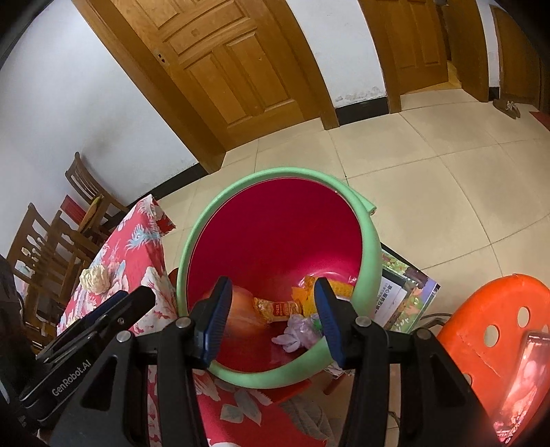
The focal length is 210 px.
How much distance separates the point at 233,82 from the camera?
1.133 m

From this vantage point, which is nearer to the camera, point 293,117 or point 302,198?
point 302,198

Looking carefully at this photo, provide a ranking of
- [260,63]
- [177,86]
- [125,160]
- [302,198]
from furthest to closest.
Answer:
[125,160], [177,86], [260,63], [302,198]

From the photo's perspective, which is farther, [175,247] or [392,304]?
[175,247]

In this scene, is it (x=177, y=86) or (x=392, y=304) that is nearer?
(x=392, y=304)

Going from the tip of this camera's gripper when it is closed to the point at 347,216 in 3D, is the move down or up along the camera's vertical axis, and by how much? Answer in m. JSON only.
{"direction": "up", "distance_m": 0.049}

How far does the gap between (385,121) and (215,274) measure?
1.259 m

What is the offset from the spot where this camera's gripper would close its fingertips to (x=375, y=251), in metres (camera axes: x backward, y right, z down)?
(-0.016, 0.076, -0.018)

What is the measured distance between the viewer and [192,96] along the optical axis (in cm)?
119.2

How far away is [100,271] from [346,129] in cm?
131.4

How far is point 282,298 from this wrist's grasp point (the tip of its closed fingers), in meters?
0.304

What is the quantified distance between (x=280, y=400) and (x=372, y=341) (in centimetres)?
20.1

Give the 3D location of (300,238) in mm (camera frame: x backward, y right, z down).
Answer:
(-351, 46, 18)

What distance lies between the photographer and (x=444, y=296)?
1.567 feet

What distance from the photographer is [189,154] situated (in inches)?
54.59

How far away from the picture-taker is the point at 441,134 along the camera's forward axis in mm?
790

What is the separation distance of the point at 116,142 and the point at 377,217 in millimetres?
1797

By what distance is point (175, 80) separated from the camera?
1.071m

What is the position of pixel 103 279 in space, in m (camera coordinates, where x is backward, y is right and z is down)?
(-0.265, -0.287, 0.087)

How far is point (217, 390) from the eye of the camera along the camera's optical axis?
0.147 metres

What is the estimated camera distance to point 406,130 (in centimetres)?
91.7

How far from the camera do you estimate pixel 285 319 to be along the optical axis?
1.203ft

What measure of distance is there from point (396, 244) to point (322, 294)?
690 millimetres

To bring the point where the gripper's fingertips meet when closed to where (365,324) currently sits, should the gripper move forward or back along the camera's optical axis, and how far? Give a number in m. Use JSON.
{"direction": "back", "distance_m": 0.057}

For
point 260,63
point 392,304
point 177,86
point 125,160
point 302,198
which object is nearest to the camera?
point 302,198

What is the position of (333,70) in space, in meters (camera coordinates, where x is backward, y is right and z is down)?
(-0.882, 0.326, -0.854)

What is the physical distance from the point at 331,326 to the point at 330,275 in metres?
0.325
